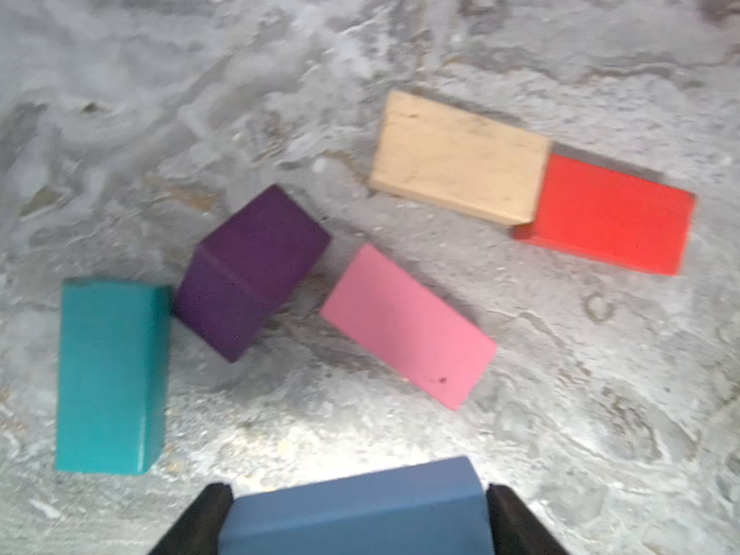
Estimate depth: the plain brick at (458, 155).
5.1 in
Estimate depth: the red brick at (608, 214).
5.4 in
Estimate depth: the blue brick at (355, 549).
3.2 in
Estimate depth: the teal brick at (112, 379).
4.9 in
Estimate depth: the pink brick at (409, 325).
5.3 in
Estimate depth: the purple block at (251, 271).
4.6 in
